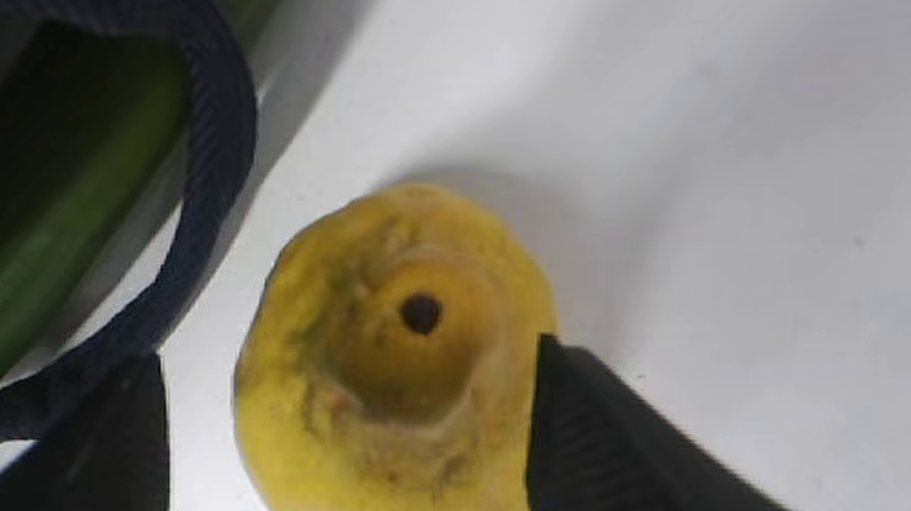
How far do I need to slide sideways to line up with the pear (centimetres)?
Right 0.8 cm
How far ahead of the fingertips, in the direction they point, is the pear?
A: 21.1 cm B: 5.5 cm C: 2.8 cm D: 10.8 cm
C
